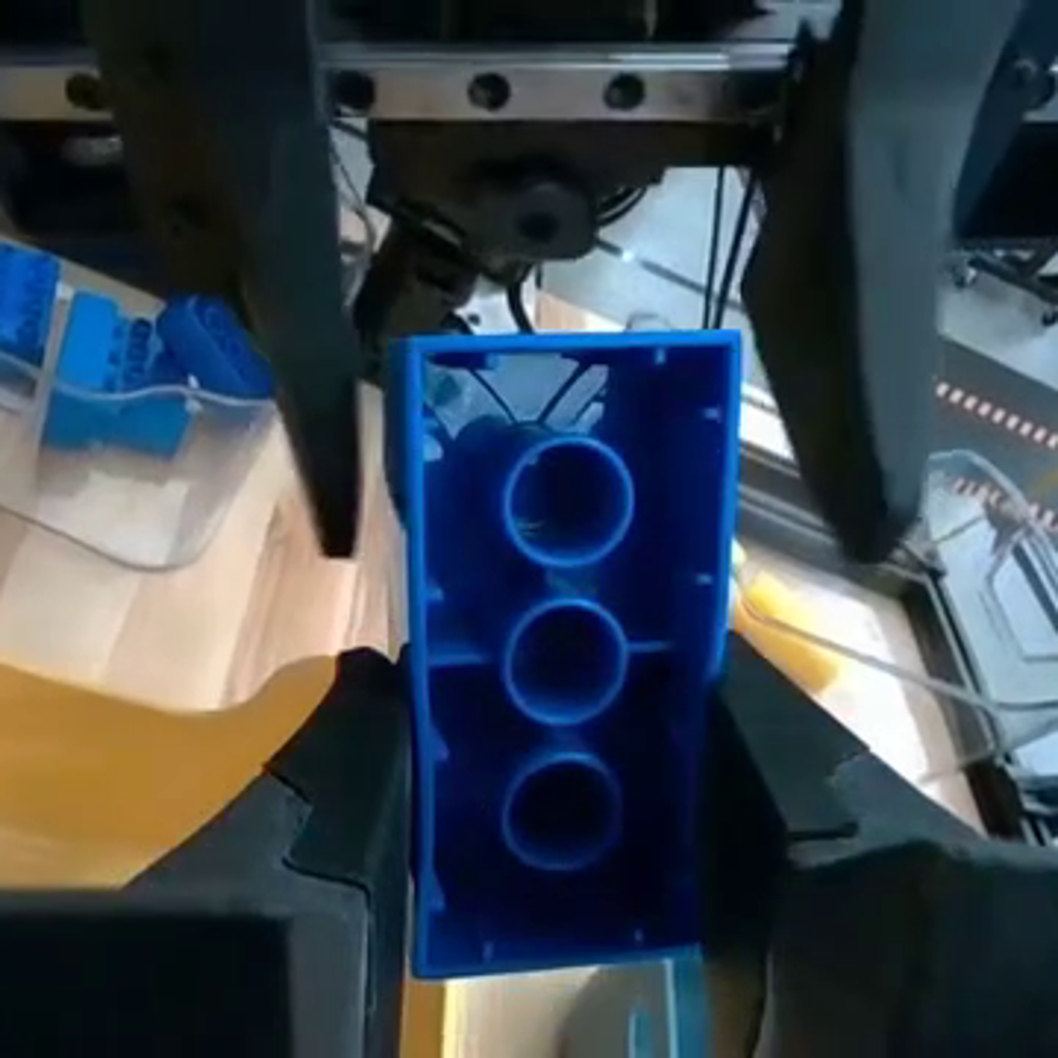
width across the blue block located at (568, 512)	30mm
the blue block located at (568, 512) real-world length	62mm
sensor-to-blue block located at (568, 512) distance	94mm
